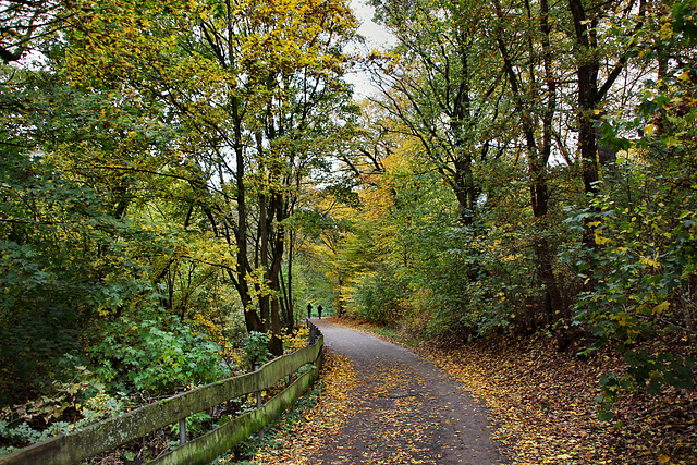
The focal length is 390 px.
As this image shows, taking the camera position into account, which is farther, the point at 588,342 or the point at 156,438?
the point at 588,342

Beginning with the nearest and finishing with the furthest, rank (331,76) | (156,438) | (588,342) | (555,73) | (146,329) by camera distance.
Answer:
(156,438) → (146,329) → (588,342) → (555,73) → (331,76)

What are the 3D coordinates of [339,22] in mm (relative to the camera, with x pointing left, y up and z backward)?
(289, 6557, -12195)

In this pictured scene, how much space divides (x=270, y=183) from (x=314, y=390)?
16.9 ft

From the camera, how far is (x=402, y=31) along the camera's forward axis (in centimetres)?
1316

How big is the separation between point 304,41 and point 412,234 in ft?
21.9

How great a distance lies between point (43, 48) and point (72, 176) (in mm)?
2895

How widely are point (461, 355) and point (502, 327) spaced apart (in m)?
1.53

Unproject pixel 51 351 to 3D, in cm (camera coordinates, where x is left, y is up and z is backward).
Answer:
(480, -192, -632)

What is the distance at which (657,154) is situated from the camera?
4859mm

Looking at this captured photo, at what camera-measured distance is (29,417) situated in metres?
3.24

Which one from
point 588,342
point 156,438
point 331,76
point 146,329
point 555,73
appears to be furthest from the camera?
point 331,76

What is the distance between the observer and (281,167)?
1049 cm

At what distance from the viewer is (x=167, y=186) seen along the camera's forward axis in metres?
9.91

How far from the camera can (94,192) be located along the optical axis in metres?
5.95

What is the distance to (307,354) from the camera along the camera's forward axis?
8.79 meters

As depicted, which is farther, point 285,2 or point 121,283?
point 285,2

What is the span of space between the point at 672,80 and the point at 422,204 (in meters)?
11.0

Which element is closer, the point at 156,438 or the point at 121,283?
the point at 156,438

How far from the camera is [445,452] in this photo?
4852 mm

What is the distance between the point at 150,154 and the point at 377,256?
18.9 metres

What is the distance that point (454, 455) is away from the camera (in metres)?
4.72

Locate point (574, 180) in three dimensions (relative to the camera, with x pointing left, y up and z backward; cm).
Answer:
(-485, 112, -838)
